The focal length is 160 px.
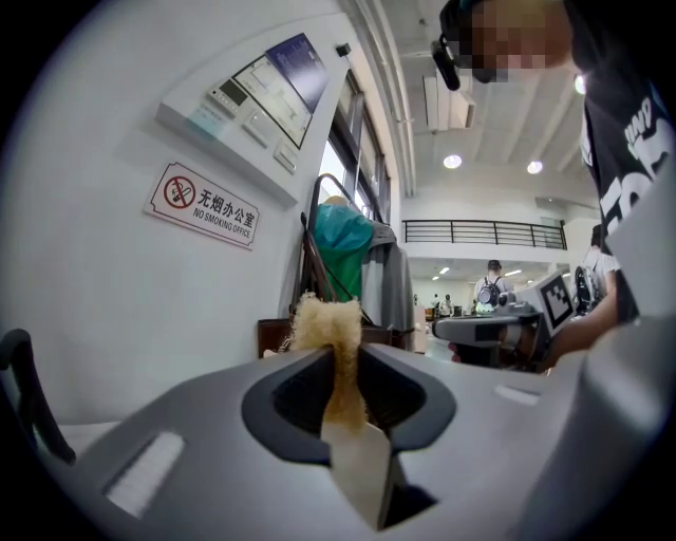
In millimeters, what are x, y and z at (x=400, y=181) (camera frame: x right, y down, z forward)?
(1884, -2735, 4411)

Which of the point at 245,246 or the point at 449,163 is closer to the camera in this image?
the point at 245,246

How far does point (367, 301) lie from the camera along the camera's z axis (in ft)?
1.830

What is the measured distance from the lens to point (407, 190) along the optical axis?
4.950 meters

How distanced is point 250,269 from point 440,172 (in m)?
6.140

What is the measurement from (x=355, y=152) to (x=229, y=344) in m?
1.993

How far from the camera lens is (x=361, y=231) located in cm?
61.6

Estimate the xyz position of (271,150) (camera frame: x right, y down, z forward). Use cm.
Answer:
(-18.1, -31.3, 34.4)

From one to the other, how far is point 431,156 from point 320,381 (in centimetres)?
577.0

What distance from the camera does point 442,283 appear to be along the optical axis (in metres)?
4.778

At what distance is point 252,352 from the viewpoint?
1.206 feet

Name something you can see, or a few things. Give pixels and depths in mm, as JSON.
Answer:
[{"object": "tan loofah scrubber", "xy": [330, 323], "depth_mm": 121}]

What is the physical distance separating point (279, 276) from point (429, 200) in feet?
18.219

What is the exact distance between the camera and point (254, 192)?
363 millimetres

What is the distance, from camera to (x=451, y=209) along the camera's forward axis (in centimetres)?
402.9

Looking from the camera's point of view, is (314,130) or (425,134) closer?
(314,130)

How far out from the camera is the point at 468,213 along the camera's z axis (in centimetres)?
368.6

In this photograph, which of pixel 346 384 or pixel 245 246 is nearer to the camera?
pixel 346 384
